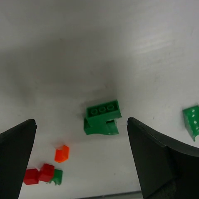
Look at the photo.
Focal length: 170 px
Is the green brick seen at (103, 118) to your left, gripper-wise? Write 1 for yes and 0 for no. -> 0
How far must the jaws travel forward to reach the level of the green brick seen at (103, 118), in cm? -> 0.5 cm.
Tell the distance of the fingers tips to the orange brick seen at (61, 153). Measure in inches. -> Looks like 3.0 in.
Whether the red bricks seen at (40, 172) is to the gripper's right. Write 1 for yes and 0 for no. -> 0
